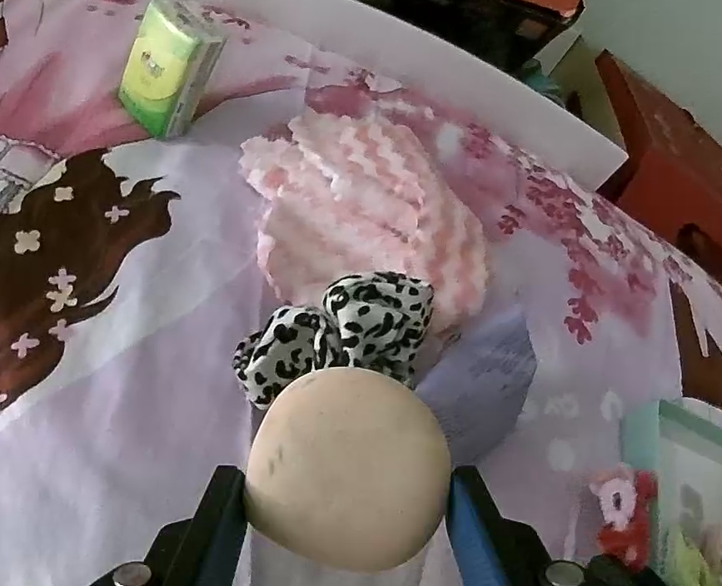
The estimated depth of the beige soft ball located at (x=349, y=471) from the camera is 101 mm.
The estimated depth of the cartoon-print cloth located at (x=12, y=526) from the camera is 129 mm.
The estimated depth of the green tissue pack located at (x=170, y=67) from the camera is 219 mm.
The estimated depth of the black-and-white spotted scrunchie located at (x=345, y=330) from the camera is 163 mm.
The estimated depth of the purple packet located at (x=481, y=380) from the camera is 181 mm.
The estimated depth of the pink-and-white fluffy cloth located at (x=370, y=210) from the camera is 237 mm.
